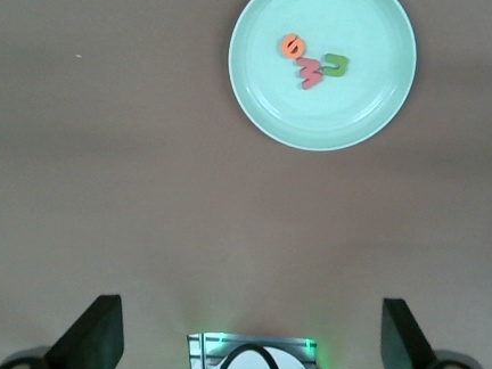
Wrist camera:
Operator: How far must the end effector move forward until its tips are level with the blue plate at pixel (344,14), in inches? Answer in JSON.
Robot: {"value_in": 12.6}
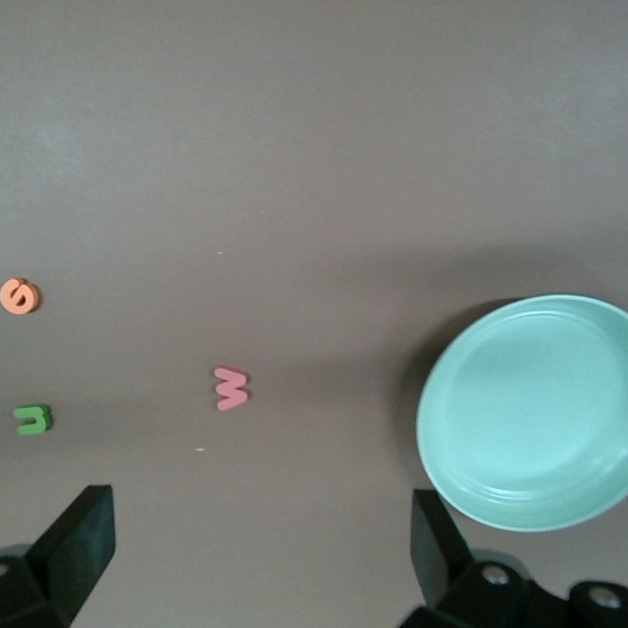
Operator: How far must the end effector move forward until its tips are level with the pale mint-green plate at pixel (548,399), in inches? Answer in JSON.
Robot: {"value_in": 9.4}
